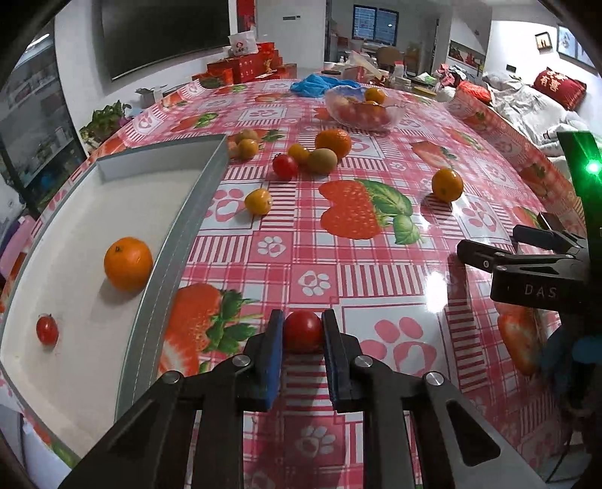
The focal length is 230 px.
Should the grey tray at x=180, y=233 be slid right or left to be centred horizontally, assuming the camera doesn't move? Right
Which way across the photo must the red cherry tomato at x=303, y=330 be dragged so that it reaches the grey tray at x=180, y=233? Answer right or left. Left
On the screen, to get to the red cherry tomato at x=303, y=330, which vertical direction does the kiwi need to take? Down
